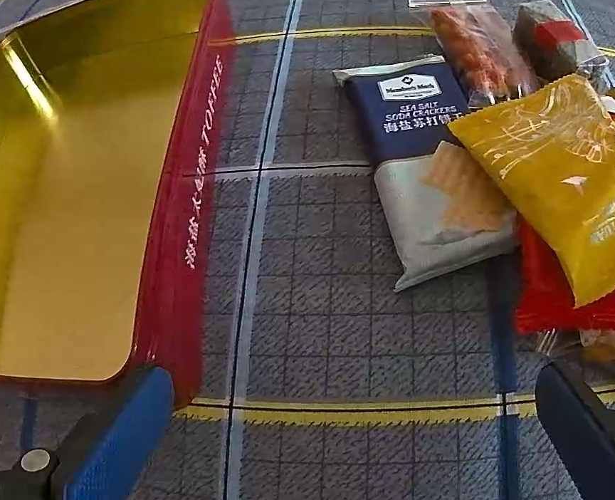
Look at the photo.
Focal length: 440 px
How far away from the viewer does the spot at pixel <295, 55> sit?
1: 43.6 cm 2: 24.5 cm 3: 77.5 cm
2: 24.5 cm
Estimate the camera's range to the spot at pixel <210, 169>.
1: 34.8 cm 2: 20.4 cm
2: 20.4 cm
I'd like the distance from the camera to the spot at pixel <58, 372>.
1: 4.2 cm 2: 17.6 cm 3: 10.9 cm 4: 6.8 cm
2: 17.6 cm
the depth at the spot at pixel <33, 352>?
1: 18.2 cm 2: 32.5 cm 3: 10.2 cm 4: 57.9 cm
1: 18.2 cm
